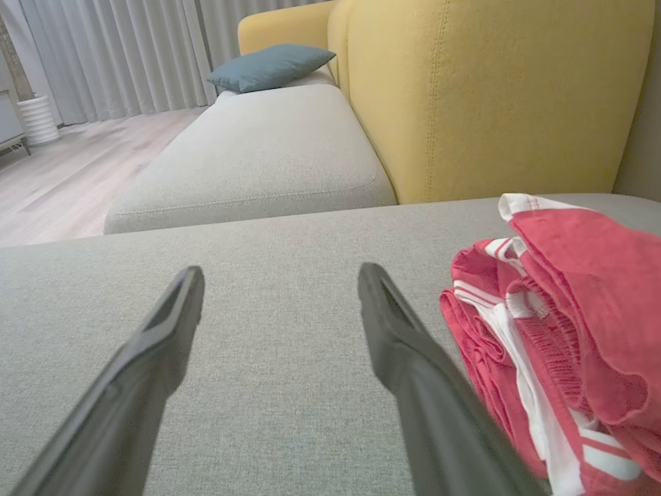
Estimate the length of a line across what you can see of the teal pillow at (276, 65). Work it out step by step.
True size ≈ 52.9 cm
Opposite edges: (216, 85), (326, 50)
Size in the image = √((326 − 216)² + (85 − 50)²) = 115 px
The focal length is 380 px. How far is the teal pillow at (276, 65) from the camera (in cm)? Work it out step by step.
Depth = focal length × true size ÷ size in the image = 380 × 52.9 ÷ 115 = 174.8 cm
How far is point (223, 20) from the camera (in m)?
3.373
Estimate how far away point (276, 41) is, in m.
2.628
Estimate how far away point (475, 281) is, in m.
0.292
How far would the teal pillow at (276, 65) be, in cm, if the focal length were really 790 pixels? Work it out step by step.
Depth = focal length × true size ÷ size in the image = 790 × 52.9 ÷ 115 = 363.4 cm
